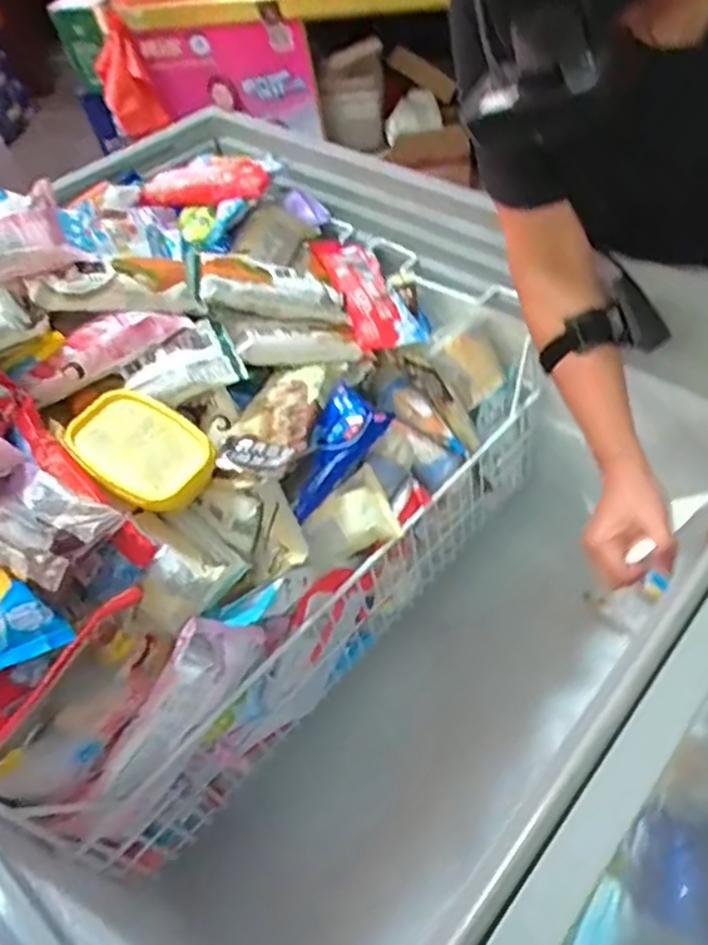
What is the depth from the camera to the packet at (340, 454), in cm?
67.7
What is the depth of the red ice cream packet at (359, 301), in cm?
78.2
